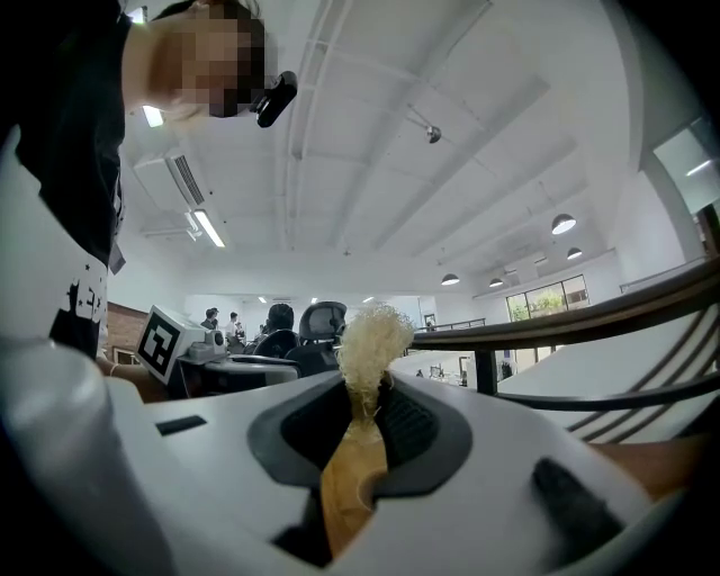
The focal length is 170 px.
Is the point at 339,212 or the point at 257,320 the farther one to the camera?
the point at 257,320

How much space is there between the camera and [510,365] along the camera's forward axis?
5.95m

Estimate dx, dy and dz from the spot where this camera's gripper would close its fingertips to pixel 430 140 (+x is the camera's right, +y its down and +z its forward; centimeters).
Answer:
(75.5, -172.1, 137.4)

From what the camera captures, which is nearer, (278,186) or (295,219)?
(278,186)

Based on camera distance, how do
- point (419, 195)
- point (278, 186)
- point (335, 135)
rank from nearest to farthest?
point (335, 135) < point (278, 186) < point (419, 195)

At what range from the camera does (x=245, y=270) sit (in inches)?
160.26

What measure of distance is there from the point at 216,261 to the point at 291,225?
2.51 meters

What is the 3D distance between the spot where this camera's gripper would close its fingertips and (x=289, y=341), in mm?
880

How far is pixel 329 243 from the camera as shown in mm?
4800

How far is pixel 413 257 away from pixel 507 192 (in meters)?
3.49

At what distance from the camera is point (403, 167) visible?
2735 millimetres

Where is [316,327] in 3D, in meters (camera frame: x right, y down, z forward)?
(-0.221, 0.187, 0.768)

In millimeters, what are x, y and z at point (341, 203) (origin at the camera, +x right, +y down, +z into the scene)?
(-481, -1827, 3411)

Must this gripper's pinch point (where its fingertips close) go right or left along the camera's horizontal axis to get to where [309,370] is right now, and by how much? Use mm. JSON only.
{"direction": "left", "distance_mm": 241}

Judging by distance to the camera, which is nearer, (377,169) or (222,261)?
(377,169)

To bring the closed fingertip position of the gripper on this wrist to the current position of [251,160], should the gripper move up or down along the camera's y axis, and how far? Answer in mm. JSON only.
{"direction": "up", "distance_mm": 2039}

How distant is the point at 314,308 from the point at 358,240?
14.264 feet

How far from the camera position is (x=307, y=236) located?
14.210 ft

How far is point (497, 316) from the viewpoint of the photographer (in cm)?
611.1

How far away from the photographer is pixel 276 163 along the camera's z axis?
204.8cm

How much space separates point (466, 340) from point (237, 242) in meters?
5.10

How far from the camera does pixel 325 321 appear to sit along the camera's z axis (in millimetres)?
800

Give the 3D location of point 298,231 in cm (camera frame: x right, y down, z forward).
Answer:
(-165.2, -144.3, 403.8)

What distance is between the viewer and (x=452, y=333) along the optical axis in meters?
0.58

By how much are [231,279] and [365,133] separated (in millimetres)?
4566

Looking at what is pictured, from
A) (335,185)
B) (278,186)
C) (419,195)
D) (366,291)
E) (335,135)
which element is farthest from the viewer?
(366,291)

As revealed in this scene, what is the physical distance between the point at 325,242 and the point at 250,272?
7.435 feet
